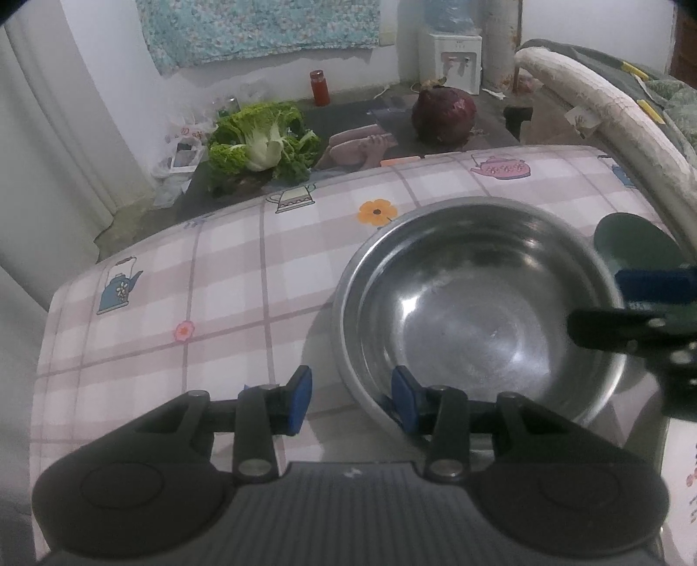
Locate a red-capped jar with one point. (320, 87)
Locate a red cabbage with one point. (444, 116)
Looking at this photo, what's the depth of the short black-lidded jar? I can't tell, because I don't see any short black-lidded jar.
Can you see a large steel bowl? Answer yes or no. Yes
